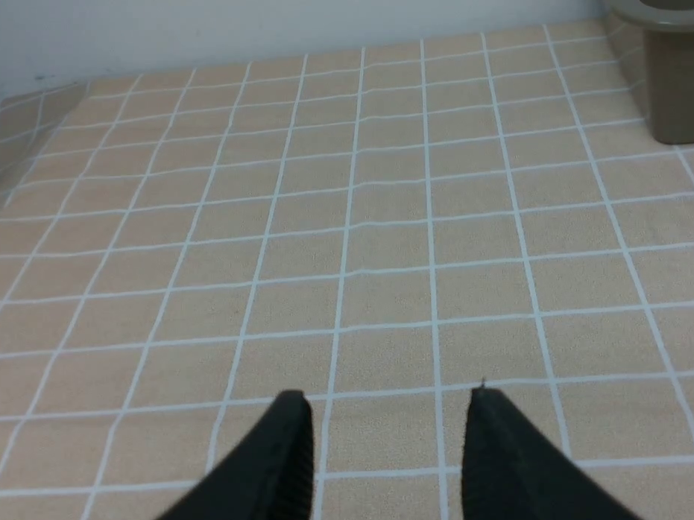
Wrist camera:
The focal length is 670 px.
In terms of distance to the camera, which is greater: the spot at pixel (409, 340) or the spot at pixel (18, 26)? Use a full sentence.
Comparing the spot at pixel (409, 340) with the spot at pixel (18, 26), the object at greater depth is the spot at pixel (18, 26).

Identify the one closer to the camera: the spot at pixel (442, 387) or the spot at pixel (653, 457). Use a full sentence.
Between the spot at pixel (442, 387) and the spot at pixel (653, 457), the one more in the foreground is the spot at pixel (653, 457).

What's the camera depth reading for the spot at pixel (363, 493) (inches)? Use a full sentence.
The camera is separated from the spot at pixel (363, 493) by 10.3 in.

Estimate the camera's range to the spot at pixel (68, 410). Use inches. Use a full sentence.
The z-distance from the camera to the spot at pixel (68, 410) is 12.5 in.

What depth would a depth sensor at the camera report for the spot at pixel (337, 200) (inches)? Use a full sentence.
The camera depth at the spot at pixel (337, 200) is 16.0 in.

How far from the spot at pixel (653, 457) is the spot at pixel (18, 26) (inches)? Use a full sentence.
The Euclidean distance from the spot at pixel (18, 26) to the spot at pixel (653, 457) measures 22.4 in.

